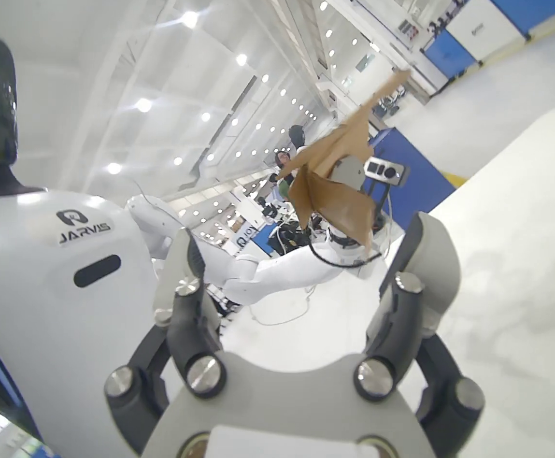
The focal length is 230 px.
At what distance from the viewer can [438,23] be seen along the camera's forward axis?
385.1 cm

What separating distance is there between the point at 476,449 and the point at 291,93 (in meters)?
7.396

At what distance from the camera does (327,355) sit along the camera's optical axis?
1.962m

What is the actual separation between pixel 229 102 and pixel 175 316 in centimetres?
639.5

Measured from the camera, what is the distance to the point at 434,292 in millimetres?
78

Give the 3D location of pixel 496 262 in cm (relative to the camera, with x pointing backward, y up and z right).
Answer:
(-37.9, -5.8, 38.1)

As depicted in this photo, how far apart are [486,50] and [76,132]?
22.827 feet

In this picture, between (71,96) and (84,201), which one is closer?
(84,201)

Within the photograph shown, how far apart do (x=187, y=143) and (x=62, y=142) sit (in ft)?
8.131

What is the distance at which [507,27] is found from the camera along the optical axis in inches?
110.97

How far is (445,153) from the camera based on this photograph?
2.554m

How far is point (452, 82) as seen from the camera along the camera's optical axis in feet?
14.819

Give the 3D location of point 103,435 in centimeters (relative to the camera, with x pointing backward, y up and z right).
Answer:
(-27.8, -25.6, -21.5)

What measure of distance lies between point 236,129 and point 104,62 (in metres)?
3.439

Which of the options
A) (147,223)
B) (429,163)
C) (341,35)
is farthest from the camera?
(341,35)

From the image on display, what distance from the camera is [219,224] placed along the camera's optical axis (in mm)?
6440

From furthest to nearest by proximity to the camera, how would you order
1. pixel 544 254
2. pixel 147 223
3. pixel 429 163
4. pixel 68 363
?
pixel 429 163 → pixel 147 223 → pixel 544 254 → pixel 68 363

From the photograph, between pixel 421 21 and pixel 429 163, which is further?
pixel 421 21

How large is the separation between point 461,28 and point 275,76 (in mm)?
4176

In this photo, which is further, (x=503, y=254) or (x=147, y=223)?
(x=147, y=223)

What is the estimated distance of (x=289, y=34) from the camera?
16.819ft

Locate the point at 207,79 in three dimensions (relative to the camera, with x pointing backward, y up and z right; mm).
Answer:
(-4673, 3139, -1438)

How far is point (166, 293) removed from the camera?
0.088 meters
